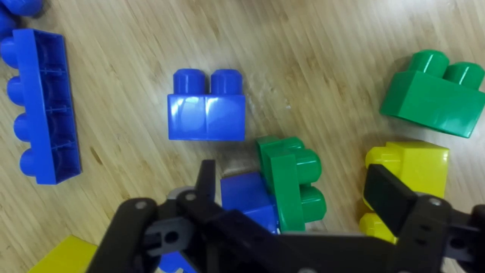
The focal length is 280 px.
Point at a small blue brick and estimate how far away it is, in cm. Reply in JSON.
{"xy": [206, 117], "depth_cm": 21.9}
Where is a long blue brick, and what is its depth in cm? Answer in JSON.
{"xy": [47, 110], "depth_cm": 22.4}
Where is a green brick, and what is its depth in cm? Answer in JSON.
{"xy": [436, 100], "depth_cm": 22.0}
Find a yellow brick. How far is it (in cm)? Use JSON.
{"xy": [426, 167], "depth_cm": 23.0}
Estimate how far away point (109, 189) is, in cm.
27.6
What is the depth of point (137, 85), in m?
0.253
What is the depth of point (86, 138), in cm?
26.5
